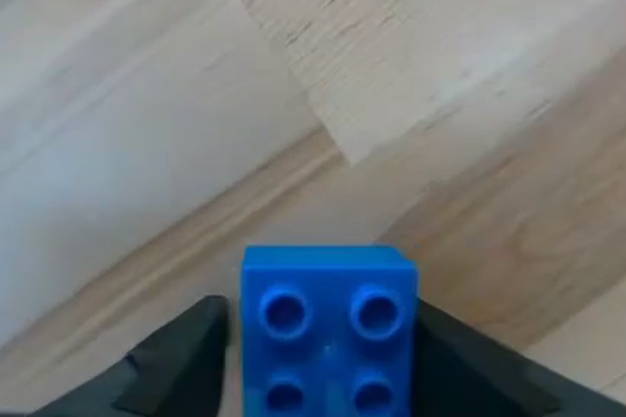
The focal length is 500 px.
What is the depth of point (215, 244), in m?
0.103
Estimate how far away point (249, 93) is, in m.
0.098
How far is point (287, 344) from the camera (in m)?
0.090
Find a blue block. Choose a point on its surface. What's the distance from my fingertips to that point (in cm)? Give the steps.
Where the fingertips would meet: pixel (317, 320), depth ≈ 11.0 cm
Blue block: pixel (326, 296), depth ≈ 8.9 cm
Forward = object depth - fingertip depth = 8.9 - 11.0 = -2.1 cm
Right of the fingertips ≈ 0.0 cm
Down from the fingertips ≈ -0.8 cm
Distance = √(forward² + right² + down²) = √((-2.1)² + 0.0² + (-0.8)²) = 2.2 cm
